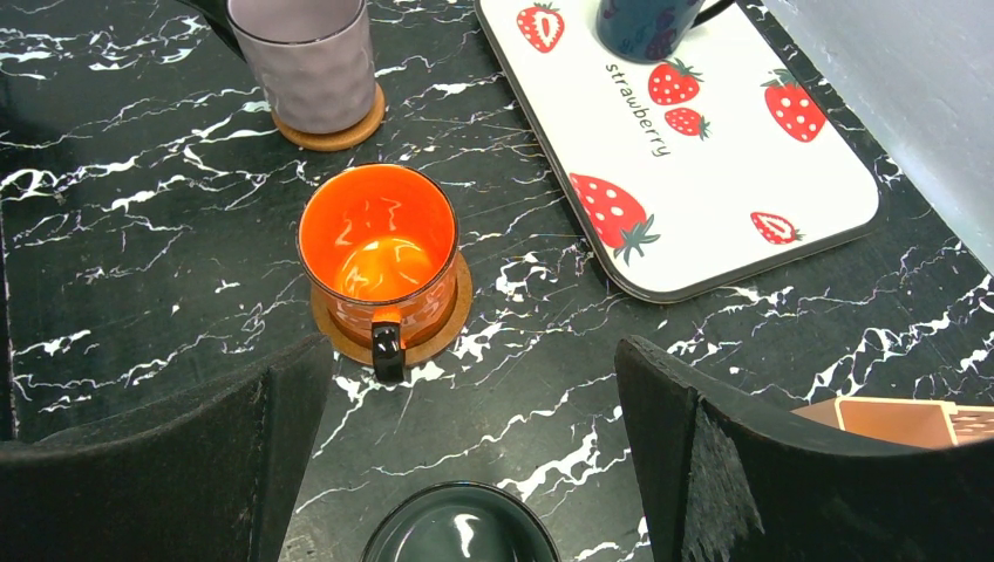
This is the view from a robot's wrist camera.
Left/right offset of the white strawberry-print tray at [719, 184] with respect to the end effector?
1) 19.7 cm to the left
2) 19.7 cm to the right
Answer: 2) 19.7 cm to the right
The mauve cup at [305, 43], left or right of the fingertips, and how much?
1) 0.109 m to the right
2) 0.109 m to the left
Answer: 2) 0.109 m to the left
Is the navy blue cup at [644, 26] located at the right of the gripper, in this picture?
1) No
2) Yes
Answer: 2) Yes
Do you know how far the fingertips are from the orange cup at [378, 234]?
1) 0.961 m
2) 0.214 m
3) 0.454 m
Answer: 2) 0.214 m
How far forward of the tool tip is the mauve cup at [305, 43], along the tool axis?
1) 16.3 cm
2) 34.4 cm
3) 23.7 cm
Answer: 3) 23.7 cm
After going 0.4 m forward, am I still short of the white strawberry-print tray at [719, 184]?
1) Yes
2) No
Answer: 2) No
